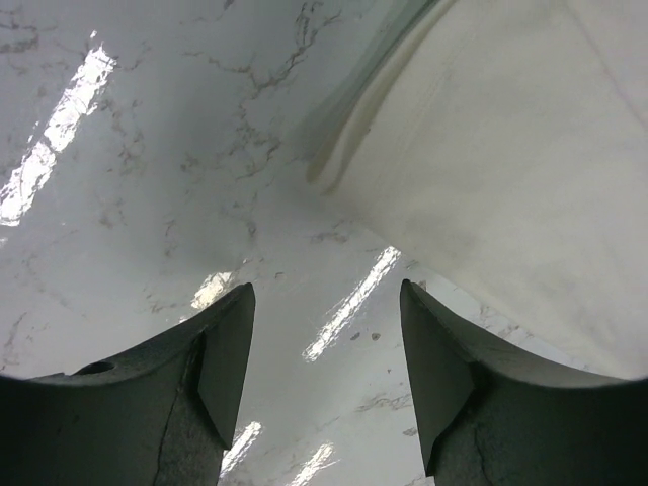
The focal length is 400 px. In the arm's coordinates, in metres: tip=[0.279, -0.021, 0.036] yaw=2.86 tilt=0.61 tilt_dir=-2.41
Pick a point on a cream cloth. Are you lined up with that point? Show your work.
Cream cloth: pixel (506, 151)
Spot straight below the gripper: (304, 267)
Error right in the image ≈ 0.098 m
Error up in the image ≈ 0.045 m
Image right, in the arm's axes = (cos(yaw), sin(yaw)) = (cos(2.86), sin(2.86)) = (-0.961, 0.278)
Image up, in the arm's axes = (-sin(yaw), cos(yaw)) = (-0.278, -0.961)
Move = error right × image right + error up × image up = 0.098 × (-0.961, 0.278) + 0.045 × (-0.278, -0.961) = (-0.107, -0.016) m
New position = tip + move = (0.279, -0.021) + (-0.107, -0.016) = (0.172, -0.037) m
Length of the move = √((-0.107)² + (-0.016)²) = 0.108 m
Lined up (within 0.02 m)? 0.108 ≥ 0.02, so no
